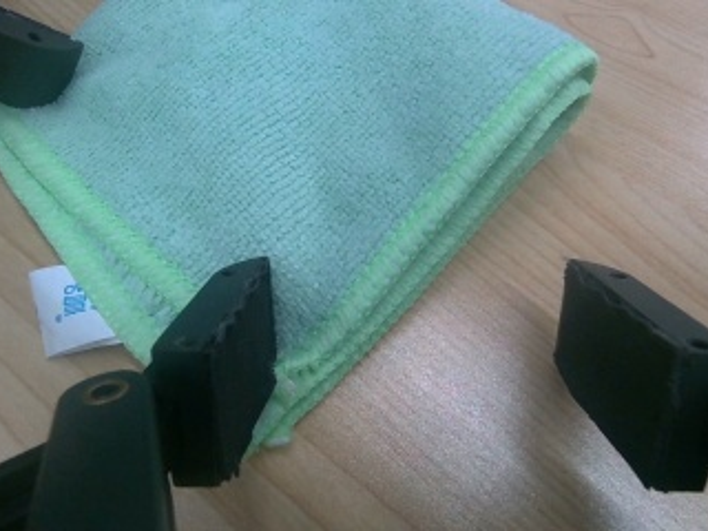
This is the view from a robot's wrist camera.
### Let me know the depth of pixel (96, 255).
10.2 centimeters

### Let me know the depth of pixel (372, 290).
8.9 centimeters

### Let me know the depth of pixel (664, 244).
11.7 centimeters

